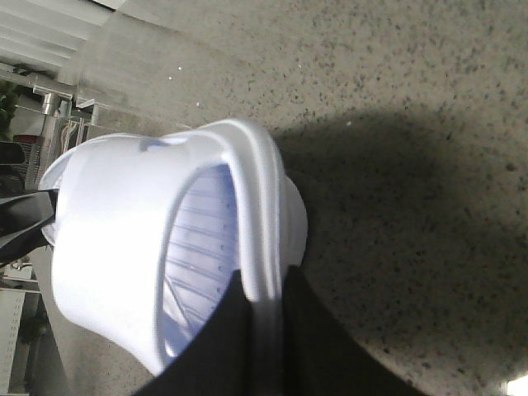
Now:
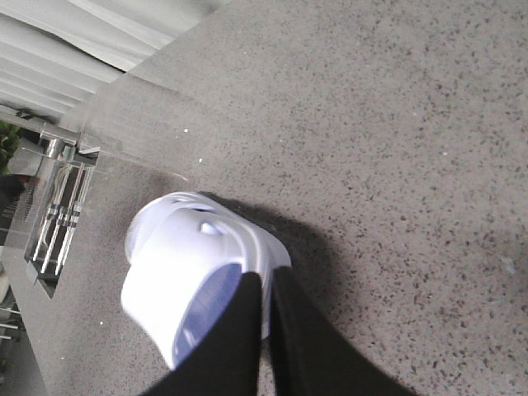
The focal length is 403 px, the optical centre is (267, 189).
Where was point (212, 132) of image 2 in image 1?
[210, 66]
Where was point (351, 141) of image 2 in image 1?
[410, 52]
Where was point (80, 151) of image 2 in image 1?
[77, 105]
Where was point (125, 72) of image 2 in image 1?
[115, 10]
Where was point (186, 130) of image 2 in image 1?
[180, 68]
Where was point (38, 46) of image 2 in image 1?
out of view
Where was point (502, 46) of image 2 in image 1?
out of view
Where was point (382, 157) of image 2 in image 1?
[466, 71]
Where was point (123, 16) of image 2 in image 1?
out of view
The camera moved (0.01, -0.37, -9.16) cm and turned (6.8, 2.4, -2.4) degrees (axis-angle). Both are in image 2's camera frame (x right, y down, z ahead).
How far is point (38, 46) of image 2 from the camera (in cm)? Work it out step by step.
In image 1: out of view, so can't triangulate
Depth by eye ~ 90.0 cm
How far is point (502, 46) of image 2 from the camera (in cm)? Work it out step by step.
In image 1: out of view, so can't triangulate
Depth by eye ~ 22.3 cm
